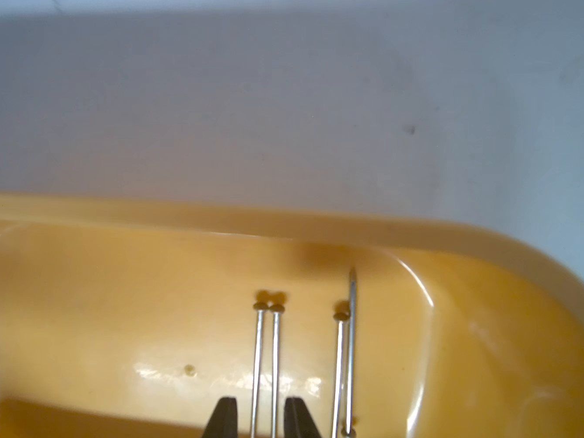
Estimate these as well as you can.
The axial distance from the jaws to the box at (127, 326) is 0.047 metres.
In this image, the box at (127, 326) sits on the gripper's left.
